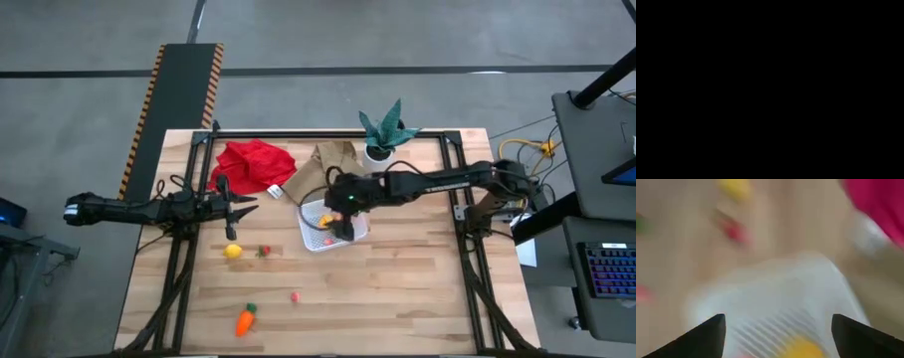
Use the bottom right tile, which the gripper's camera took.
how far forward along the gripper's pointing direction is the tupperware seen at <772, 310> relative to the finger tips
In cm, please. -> 14.3 cm.
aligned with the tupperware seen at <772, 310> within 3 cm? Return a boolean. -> False
